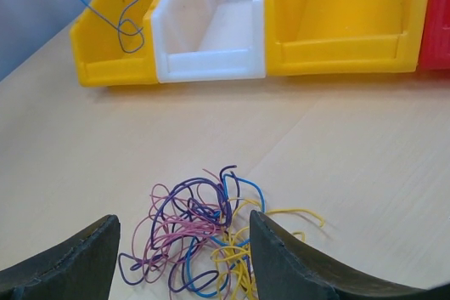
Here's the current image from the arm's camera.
Question: How far must I translate sideways so my jaws align with the white bin @ (207, 17)?
[A] 23mm to the left
[B] 23mm to the right
Answer: B

Question: Which direction and how far sideways to align the fingertips with the red bin @ (443, 42)?
[A] 185mm to the right
[B] 185mm to the left
Answer: A

Question: I need to know whether the yellow plastic bin @ (338, 21) is less than 500mm from the hand's fingertips.
[A] No
[B] Yes
Answer: B

Question: Is the white bin @ (207, 17) beyond where the jaws end up after a 440mm advance along their pointing direction?
[A] No
[B] Yes
Answer: A

